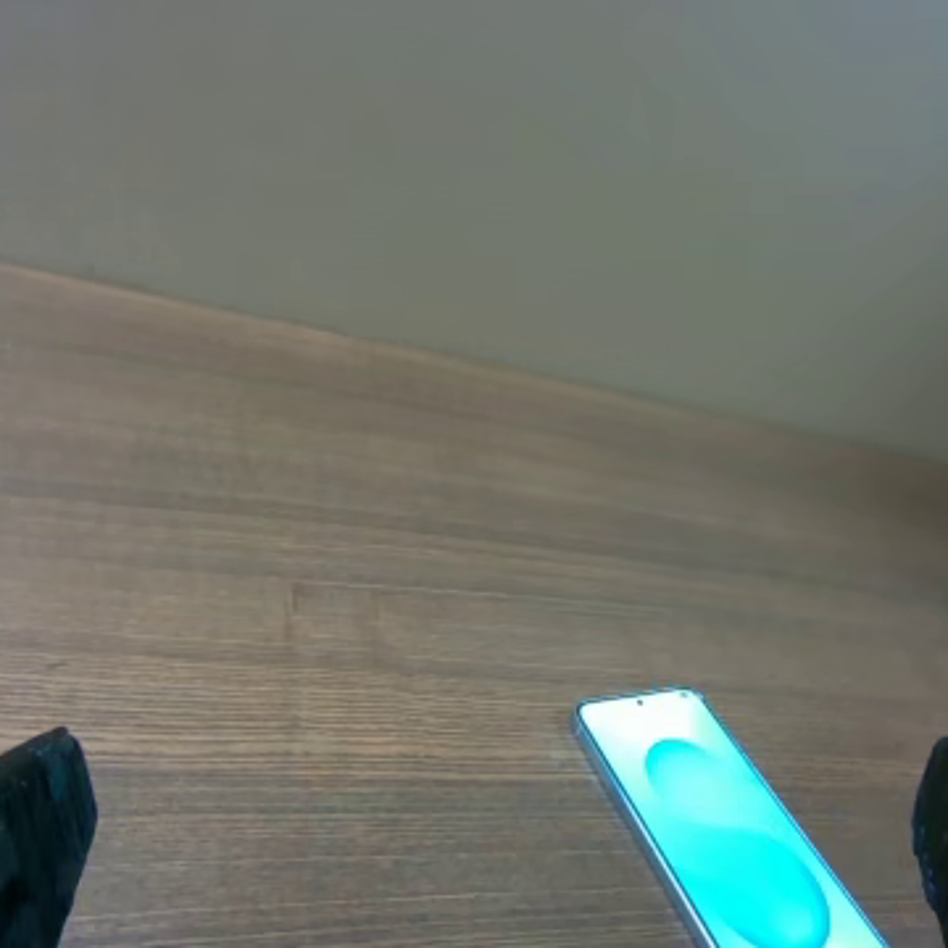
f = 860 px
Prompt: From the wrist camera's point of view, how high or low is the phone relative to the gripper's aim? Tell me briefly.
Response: I'd say 19.4 centimetres down.

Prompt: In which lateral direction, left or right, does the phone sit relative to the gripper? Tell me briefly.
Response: My answer: right.

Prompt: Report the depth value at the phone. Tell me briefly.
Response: The phone sits about 32.4 centimetres away.

